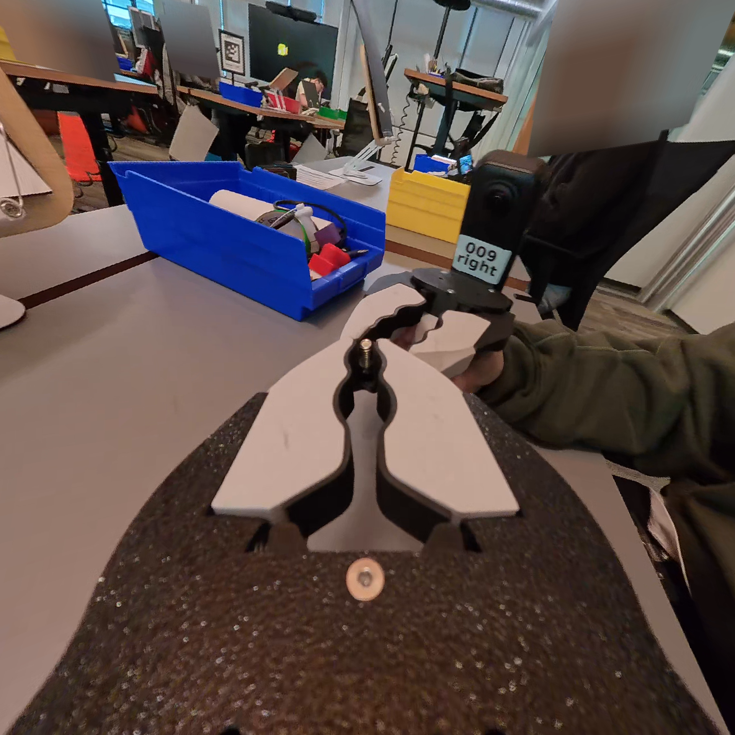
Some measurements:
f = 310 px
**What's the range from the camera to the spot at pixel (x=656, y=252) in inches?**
Approximately 126.2 inches.

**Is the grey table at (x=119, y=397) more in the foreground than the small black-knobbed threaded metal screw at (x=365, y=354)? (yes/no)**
No.

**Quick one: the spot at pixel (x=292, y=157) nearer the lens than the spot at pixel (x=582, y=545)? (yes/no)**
No.

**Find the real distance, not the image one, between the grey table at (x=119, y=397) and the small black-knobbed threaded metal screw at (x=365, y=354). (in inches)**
Approximately 9.1 inches.

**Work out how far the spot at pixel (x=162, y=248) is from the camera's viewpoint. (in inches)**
Approximately 16.3 inches.

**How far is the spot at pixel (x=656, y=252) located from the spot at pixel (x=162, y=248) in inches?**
Approximately 174.4 inches.

